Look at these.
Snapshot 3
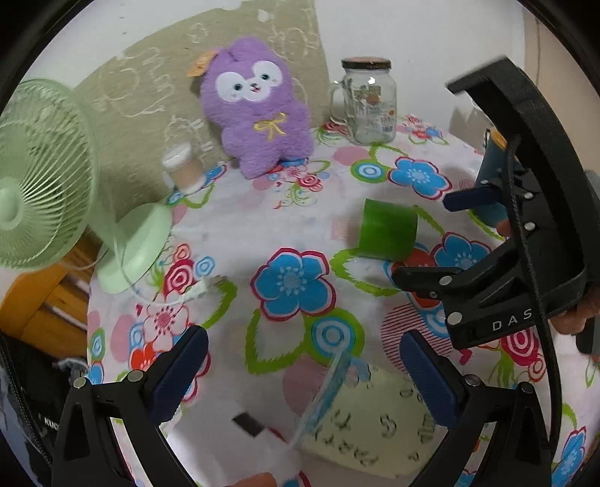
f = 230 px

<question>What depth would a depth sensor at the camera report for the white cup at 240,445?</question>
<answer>The distance between the lens and the white cup at 240,445 is 9.4 cm.</answer>
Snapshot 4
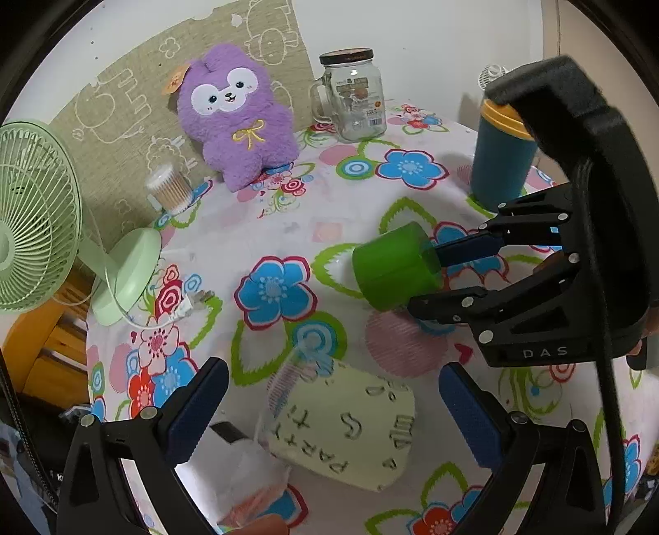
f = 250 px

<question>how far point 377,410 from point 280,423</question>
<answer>As the crow flies, point 377,410 to point 280,423 is 4.4 cm.</answer>
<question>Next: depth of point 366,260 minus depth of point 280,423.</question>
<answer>From the viewpoint, point 366,260 is farther than point 280,423 by approximately 6.0 cm.</answer>
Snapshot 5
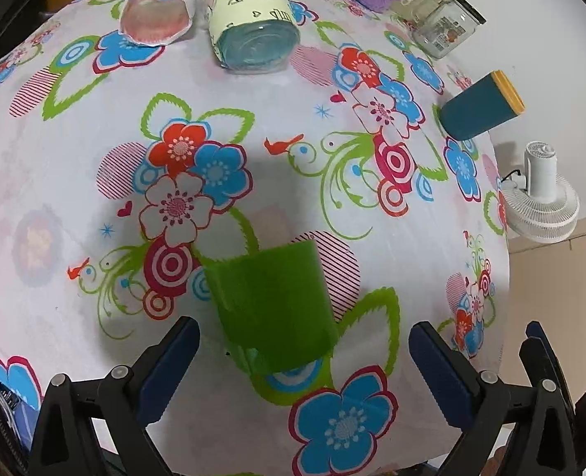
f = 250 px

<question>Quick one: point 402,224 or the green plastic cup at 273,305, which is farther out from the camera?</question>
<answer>Of the green plastic cup at 273,305 and point 402,224, the more remote from the camera is point 402,224.</answer>
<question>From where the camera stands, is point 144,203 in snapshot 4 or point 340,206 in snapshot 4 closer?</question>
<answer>Between point 340,206 in snapshot 4 and point 144,203 in snapshot 4, the nearer to the camera turns out to be point 340,206 in snapshot 4.</answer>
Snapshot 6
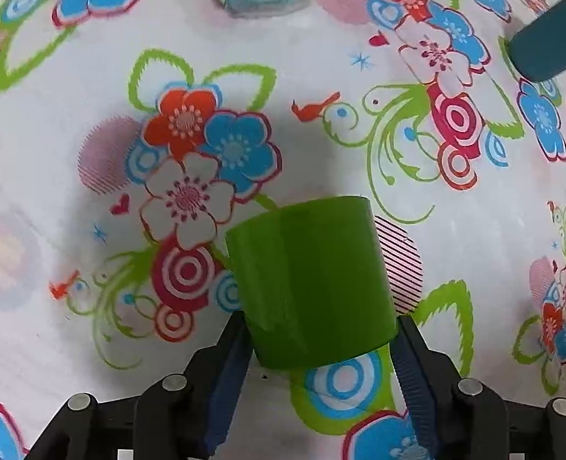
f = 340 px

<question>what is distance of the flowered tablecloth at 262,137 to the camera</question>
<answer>Relative to the camera, the flowered tablecloth at 262,137 sits at a depth of 15.5 cm.</answer>
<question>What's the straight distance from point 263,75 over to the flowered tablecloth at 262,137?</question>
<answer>Measured in 3D, the distance from point 263,75 to the flowered tablecloth at 262,137 is 3.8 cm.</answer>
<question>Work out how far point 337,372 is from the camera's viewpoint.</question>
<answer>The range from the camera to point 337,372 is 14.0 cm.</answer>
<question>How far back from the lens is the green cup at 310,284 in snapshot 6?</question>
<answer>The image puts the green cup at 310,284 in snapshot 6 at a depth of 9.1 cm.</answer>
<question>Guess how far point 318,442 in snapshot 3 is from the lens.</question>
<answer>The range from the camera to point 318,442 in snapshot 3 is 8.5 cm.</answer>
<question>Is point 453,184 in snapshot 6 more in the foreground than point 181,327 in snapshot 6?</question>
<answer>No</answer>
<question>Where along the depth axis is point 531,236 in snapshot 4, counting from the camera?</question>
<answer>The estimated depth of point 531,236 in snapshot 4 from the camera is 12.3 cm.</answer>
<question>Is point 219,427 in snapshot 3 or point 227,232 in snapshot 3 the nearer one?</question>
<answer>Of point 219,427 in snapshot 3 and point 227,232 in snapshot 3, the lower depth value goes to point 219,427 in snapshot 3.</answer>
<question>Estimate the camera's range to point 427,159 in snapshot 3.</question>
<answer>Point 427,159 in snapshot 3 appears at a camera distance of 28.4 cm.</answer>
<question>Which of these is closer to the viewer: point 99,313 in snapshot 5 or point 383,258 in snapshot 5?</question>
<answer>Looking at point 99,313 in snapshot 5 and point 383,258 in snapshot 5, the camera sits closer to point 99,313 in snapshot 5.</answer>
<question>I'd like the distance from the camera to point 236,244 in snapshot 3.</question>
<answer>Seen from the camera, point 236,244 in snapshot 3 lies at a depth of 25.3 cm.</answer>
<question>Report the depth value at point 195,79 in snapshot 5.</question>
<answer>The depth of point 195,79 in snapshot 5 is 14.9 cm.</answer>
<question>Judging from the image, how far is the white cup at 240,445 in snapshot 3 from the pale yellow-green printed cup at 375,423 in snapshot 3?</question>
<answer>The real-world distance between the white cup at 240,445 in snapshot 3 and the pale yellow-green printed cup at 375,423 in snapshot 3 is approximately 7.4 cm.</answer>
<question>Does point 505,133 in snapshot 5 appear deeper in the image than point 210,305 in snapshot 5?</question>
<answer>Yes</answer>
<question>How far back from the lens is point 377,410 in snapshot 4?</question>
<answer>The distance from the camera to point 377,410 in snapshot 4 is 10.4 cm.</answer>
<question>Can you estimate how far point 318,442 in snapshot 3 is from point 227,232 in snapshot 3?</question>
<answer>The vector from point 227,232 in snapshot 3 to point 318,442 in snapshot 3 has a length of 24.0 cm.</answer>
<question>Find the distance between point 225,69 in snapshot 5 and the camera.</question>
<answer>Relative to the camera, point 225,69 in snapshot 5 sits at a depth of 16.0 cm.</answer>
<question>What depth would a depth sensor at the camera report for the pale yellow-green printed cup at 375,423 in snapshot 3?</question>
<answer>From the lens, the pale yellow-green printed cup at 375,423 in snapshot 3 is about 8.5 cm away.</answer>
